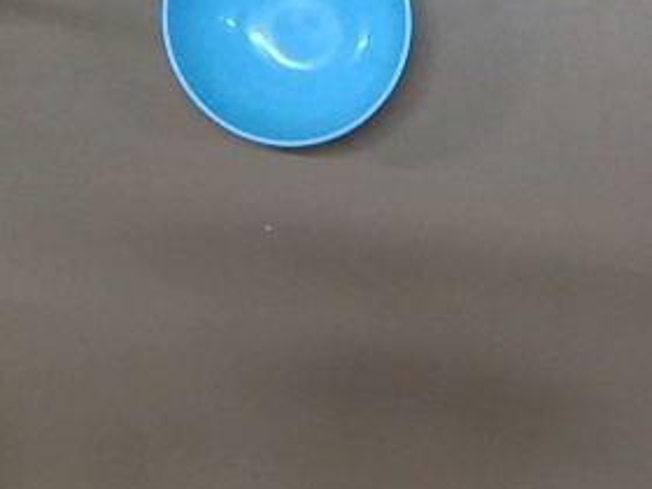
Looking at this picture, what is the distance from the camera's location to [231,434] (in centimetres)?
59.8

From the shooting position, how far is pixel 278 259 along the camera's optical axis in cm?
57.1

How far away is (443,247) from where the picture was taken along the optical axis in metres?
0.552

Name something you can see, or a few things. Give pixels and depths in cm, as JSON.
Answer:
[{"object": "blue bowl", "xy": [287, 22], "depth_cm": 53.0}]

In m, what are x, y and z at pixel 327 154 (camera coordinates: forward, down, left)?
(0.553, -0.054, -0.002)

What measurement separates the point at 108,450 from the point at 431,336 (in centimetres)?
22.3

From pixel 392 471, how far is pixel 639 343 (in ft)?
0.582

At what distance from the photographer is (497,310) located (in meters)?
0.553

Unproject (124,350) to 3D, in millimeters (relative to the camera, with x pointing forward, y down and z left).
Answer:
(599, 66, 124)

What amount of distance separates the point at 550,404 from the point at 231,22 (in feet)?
0.989

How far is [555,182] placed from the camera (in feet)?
1.747

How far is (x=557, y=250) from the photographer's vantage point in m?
0.540

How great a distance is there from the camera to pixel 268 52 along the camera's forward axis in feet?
1.757

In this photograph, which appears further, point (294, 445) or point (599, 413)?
point (294, 445)

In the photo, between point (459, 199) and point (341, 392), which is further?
point (341, 392)

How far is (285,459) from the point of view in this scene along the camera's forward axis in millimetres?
595

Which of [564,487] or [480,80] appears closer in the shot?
[480,80]

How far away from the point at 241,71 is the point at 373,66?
0.077 m
